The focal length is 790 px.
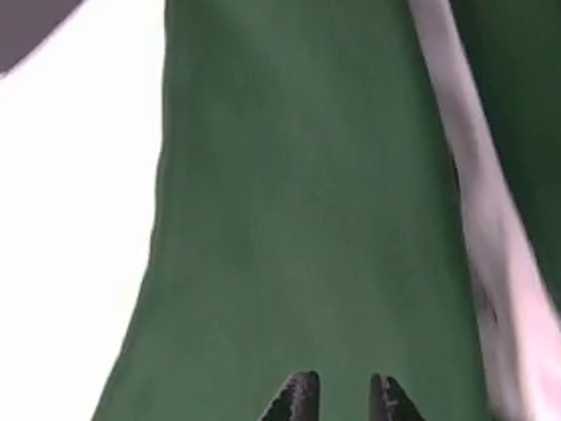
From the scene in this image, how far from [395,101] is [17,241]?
15.2 cm

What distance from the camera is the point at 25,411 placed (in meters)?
0.296

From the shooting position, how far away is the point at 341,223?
19.4 cm

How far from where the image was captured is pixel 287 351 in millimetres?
213

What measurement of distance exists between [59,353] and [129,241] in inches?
2.37

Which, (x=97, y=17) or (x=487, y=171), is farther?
(x=97, y=17)

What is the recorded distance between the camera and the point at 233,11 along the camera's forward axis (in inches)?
7.74

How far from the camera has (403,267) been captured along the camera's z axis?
0.187 meters

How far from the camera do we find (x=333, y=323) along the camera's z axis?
203 millimetres

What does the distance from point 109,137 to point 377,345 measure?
10.1 cm

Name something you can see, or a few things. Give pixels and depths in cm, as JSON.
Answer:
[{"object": "pale strip", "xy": [503, 281], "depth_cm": 17.8}]

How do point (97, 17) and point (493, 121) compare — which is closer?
point (493, 121)

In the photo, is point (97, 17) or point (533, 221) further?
point (97, 17)

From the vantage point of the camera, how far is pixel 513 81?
0.167 meters

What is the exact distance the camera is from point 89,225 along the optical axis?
0.821ft

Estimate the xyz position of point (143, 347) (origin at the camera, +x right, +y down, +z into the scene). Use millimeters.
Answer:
(-42, 43, 245)

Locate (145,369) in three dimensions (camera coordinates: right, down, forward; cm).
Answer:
(-4.2, 5.0, 24.6)
